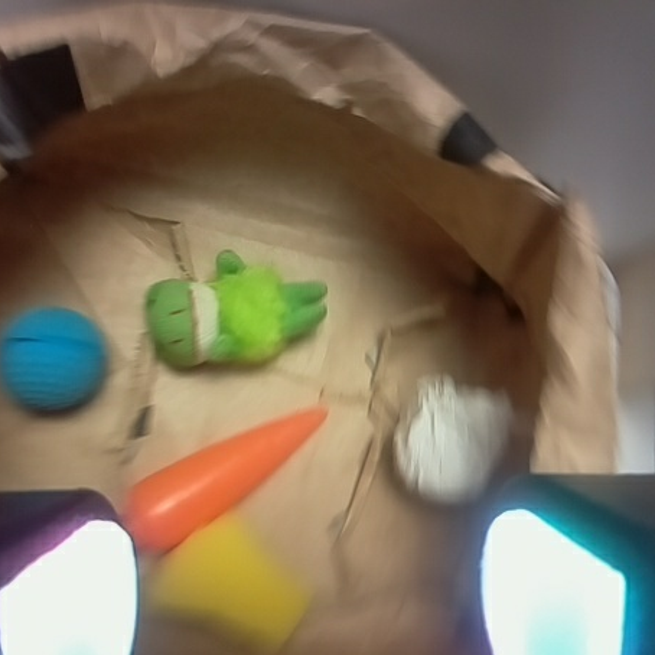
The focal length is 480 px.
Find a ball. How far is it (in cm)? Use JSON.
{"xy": [54, 358], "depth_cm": 17.9}
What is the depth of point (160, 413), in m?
0.22
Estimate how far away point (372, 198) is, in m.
0.24
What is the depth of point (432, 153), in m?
0.18
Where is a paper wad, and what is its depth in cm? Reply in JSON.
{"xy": [449, 432], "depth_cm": 18.7}
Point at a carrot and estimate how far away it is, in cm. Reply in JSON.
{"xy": [227, 473], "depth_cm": 20.2}
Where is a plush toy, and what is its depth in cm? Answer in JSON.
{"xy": [234, 316], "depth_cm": 20.2}
